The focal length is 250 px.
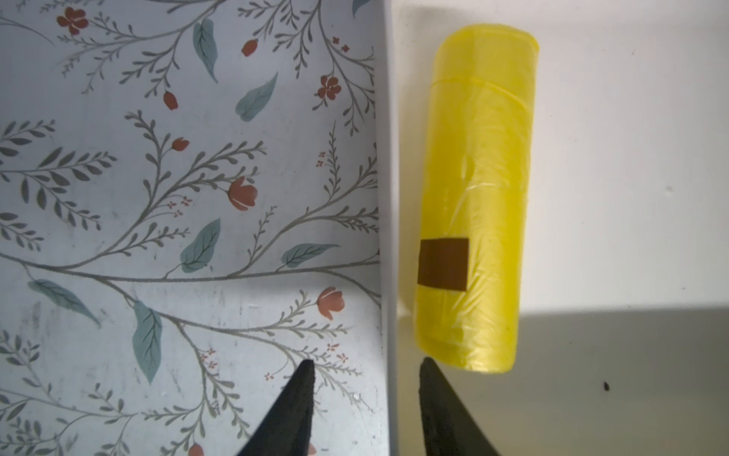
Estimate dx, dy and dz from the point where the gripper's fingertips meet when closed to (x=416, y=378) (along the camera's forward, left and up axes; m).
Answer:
(0.039, -0.027, -0.024)

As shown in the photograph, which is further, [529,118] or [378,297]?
[378,297]

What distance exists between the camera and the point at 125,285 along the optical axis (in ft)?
0.450

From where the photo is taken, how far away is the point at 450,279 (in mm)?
101

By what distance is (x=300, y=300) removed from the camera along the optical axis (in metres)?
0.142

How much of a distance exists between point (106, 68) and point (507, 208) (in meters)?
0.216

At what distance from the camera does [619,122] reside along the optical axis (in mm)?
134

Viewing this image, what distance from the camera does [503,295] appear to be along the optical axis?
10.0 cm

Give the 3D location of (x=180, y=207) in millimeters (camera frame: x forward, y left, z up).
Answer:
(140, 101, 10)

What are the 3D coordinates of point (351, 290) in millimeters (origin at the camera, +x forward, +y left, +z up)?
(143, 7, -33)

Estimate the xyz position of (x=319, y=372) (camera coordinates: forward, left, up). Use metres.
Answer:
(0.140, 0.024, -0.074)

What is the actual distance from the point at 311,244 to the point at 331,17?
0.123 m

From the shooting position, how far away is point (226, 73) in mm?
144

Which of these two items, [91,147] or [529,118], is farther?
[91,147]

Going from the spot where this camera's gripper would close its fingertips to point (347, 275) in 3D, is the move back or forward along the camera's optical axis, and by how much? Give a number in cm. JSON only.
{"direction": "forward", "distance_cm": 4.8}

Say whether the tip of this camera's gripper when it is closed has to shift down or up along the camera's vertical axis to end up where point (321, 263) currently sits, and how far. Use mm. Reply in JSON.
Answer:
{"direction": "up", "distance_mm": 32}

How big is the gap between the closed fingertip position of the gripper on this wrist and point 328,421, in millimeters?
69

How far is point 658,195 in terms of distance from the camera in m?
0.135

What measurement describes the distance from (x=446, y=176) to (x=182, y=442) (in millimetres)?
185

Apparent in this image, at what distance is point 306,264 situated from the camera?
14.2 cm

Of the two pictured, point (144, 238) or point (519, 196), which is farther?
point (144, 238)

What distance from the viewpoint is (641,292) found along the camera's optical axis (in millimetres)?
133

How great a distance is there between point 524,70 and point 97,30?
0.220 metres

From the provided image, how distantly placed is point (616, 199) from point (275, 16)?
8.24 inches

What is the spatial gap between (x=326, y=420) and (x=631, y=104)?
228 mm
